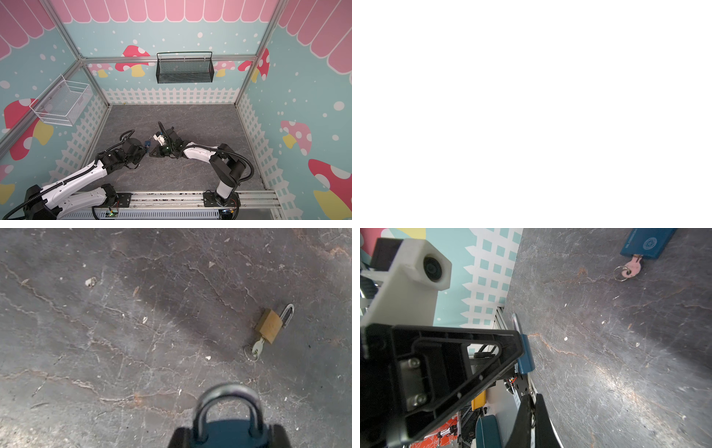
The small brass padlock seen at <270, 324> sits 283 mm from the camera.
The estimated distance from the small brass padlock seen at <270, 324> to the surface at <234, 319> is 40 mm.
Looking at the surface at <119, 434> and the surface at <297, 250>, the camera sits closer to the surface at <119, 434>.
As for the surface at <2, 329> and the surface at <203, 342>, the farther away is the surface at <203, 342>.
